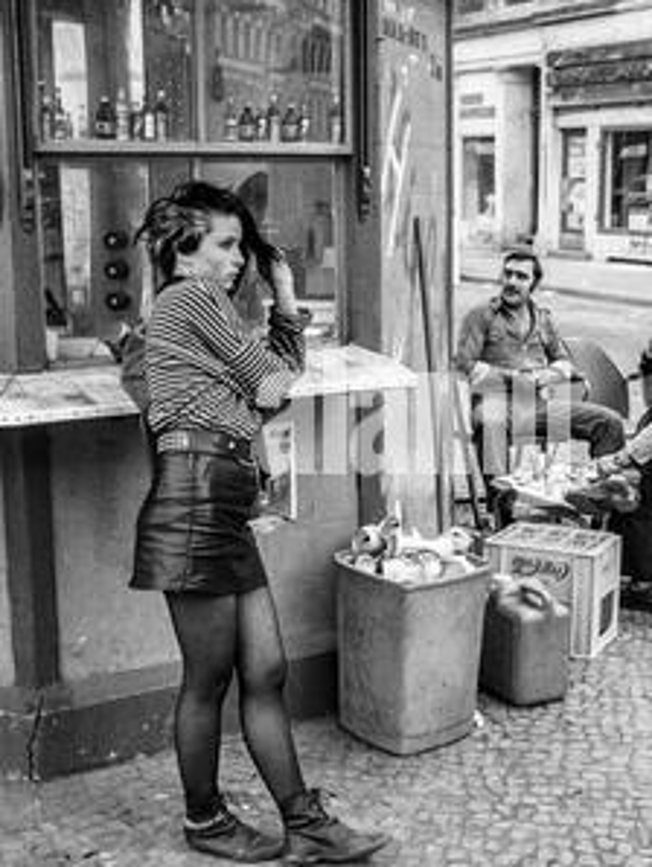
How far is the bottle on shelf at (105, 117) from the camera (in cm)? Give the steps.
Edges: (105, 95), (105, 140)
Real size ≈ 13.7 cm
Size in pixels = 140 − 95 = 45 px
Focal length ≈ 1450 px
Distance from the camera = focal length × real size ÷ size in pixels = 1450 × 13.7 ÷ 45 = 441.4 cm
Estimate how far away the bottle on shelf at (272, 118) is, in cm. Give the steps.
Edges: (272, 95), (271, 143)
Real size ≈ 15.8 cm
Size in pixels = √((272 − 271)² + (143 − 95)²) = 48 px
Distance from the camera = focal length × real size ÷ size in pixels = 1450 × 15.8 ÷ 48 = 477.3 cm
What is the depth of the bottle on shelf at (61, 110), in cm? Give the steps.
Edges: (57, 87), (60, 140)
Real size ≈ 15.8 cm
Size in pixels = √((60 − 57)² + (140 − 87)²) = 53 px
Distance from the camera = focal length × real size ÷ size in pixels = 1450 × 15.8 ÷ 53 = 432.3 cm
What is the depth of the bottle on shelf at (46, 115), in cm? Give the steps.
Edges: (43, 80), (45, 142)
Real size ≈ 18.3 cm
Size in pixels = √((45 − 43)² + (142 − 80)²) = 62 px
Distance from the camera = focal length × real size ÷ size in pixels = 1450 × 18.3 ÷ 62 = 428.0 cm
